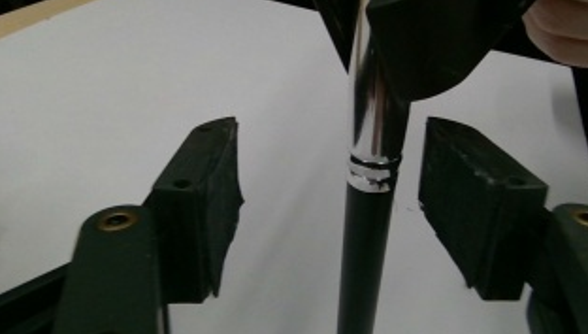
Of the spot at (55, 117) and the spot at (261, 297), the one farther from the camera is the spot at (55, 117).
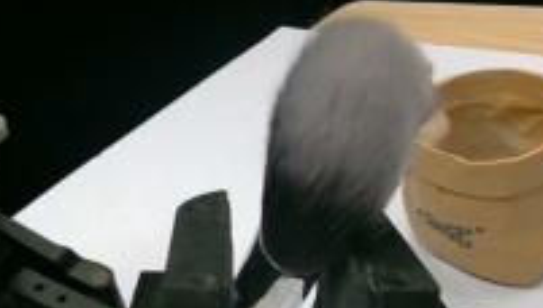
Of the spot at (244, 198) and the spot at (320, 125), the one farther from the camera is the spot at (244, 198).
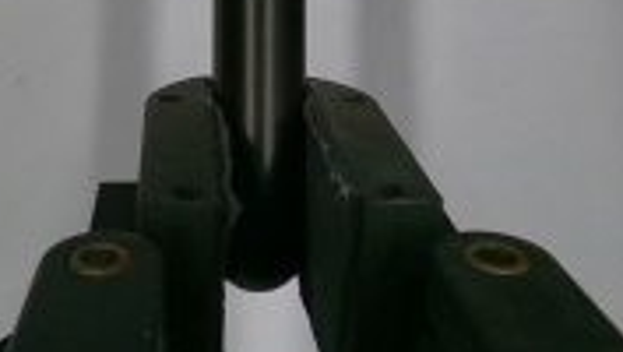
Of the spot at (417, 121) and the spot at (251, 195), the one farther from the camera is the spot at (417, 121).
